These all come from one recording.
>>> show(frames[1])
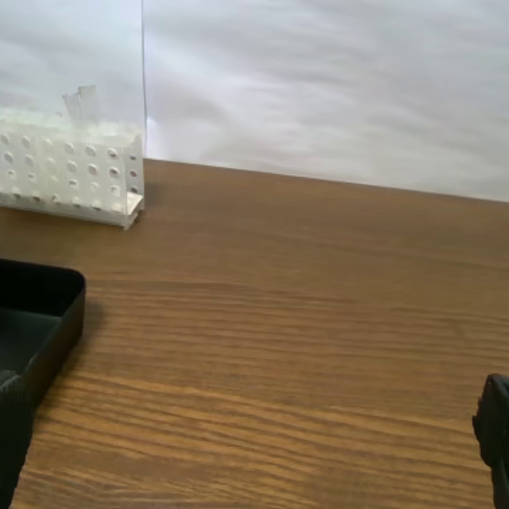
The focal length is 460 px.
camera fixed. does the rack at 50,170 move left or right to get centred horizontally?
right
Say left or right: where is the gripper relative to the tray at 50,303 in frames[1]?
right
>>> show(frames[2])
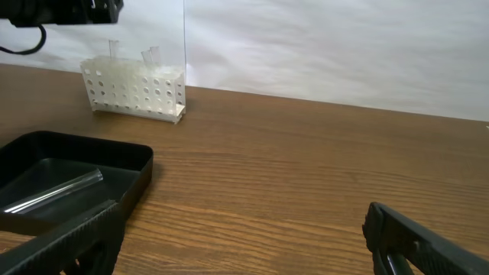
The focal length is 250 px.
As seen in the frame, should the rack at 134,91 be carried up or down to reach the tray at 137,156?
down
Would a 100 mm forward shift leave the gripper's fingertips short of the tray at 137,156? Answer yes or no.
Yes
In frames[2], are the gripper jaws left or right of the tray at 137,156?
right
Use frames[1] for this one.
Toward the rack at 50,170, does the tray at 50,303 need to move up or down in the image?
up
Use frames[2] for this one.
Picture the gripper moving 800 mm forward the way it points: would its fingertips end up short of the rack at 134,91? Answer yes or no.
No
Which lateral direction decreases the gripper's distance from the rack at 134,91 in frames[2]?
left
